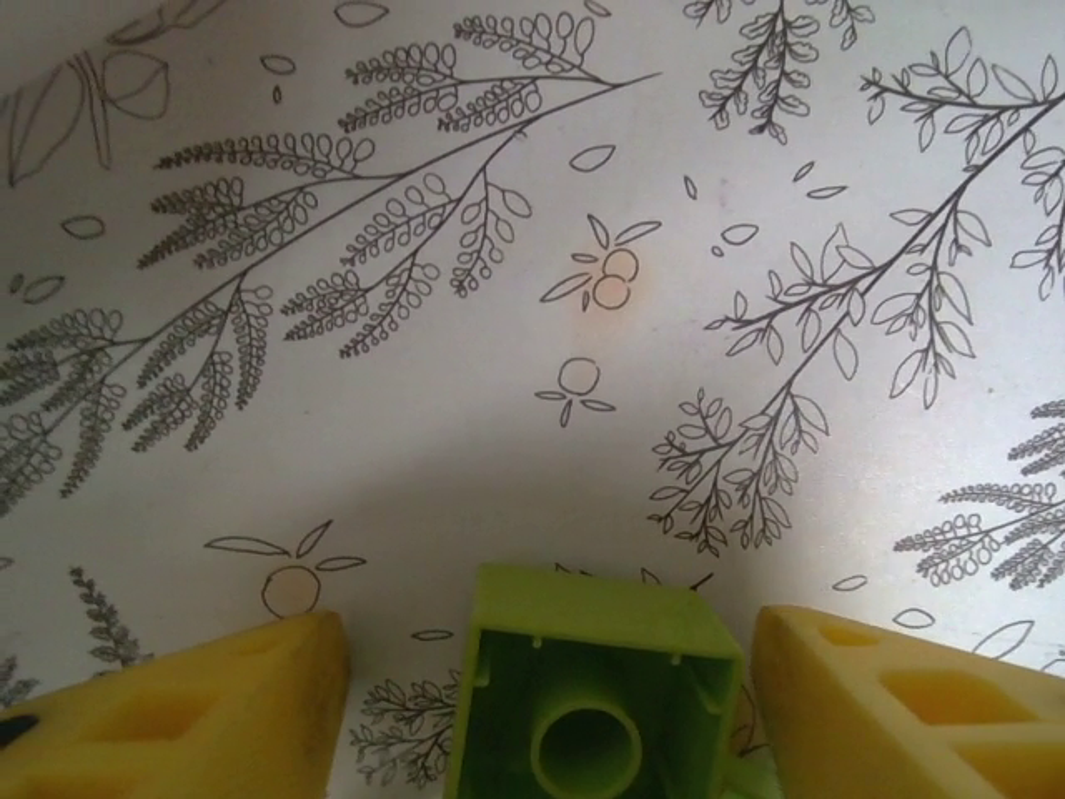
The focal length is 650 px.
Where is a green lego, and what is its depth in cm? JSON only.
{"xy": [601, 683], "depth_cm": 7.9}
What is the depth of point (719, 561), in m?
0.10
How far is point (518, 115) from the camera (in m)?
0.09
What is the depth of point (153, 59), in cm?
8.6
